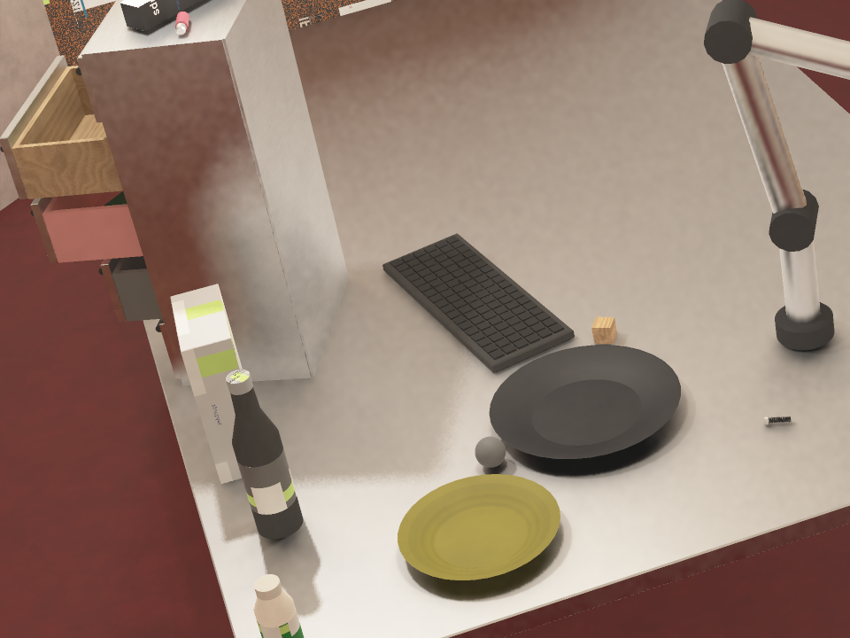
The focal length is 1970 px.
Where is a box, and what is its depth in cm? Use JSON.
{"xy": [210, 369], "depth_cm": 252.1}
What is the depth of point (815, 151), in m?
3.056
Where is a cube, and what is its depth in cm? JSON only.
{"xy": [604, 330], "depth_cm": 270.9}
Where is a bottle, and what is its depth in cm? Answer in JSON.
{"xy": [262, 462], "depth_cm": 242.9}
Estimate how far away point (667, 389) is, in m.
2.575
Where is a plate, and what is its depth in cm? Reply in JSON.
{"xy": [478, 527], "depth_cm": 242.9}
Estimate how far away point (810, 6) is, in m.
5.117
